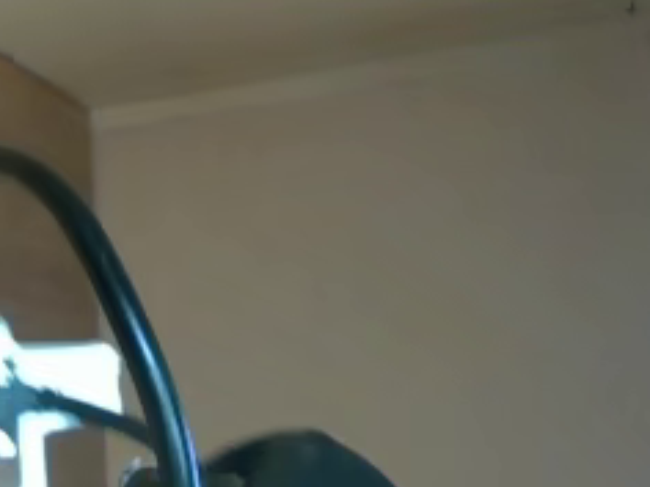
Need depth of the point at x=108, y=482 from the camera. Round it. ~1.02 metres
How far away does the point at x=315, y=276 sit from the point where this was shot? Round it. ~1.00 metres
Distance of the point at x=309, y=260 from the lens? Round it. ~1.00 metres
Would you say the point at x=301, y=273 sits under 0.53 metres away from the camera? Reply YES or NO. NO
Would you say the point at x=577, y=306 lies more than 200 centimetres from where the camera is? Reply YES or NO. NO
